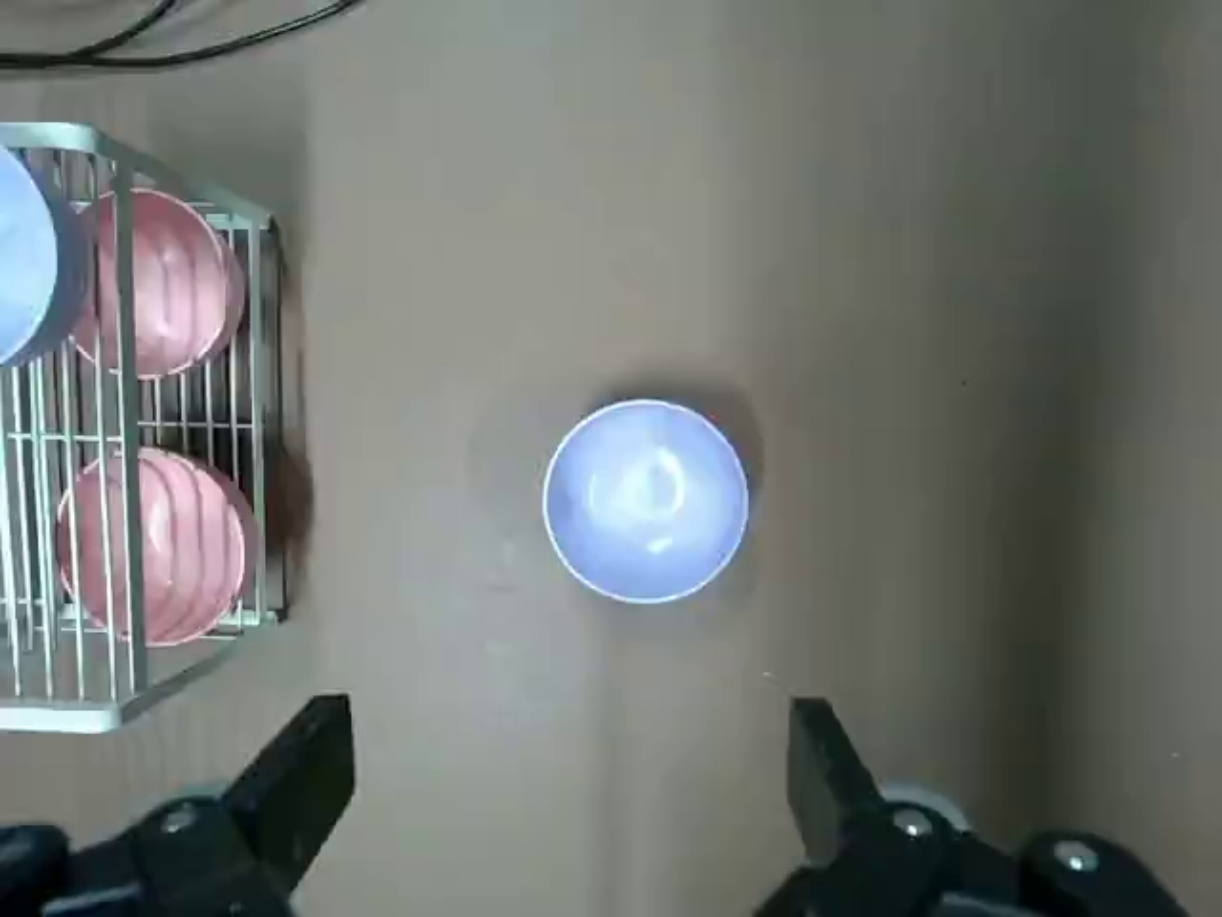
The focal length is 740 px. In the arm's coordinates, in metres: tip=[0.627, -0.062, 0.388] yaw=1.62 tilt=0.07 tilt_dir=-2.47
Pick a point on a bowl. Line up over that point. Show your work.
Bowl: at (642, 482)
Where the gripper would land: (633, 502)
Error right in the image ≈ 0.007 m
Error up in the image ≈ 0.015 m
Image right, in the arm's axes = (cos(yaw), sin(yaw)) = (cos(1.62), sin(1.62)) = (-0.049, 0.999)
Image up, in the arm's axes = (-sin(yaw), cos(yaw)) = (-0.999, -0.049)
Move = error right · image right + error up · image up = 0.007 · (-0.049, 0.999) + 0.015 · (-0.999, -0.049) = (-0.015, 0.006) m
Target = tip + move = (0.627, -0.062) + (-0.015, 0.006) = (0.612, -0.056) m
Distance to move = √((-0.015)² + 0.006²) = 0.016 m
Already lined up (within 0.02 m)? 0.016 < 0.02, so yes
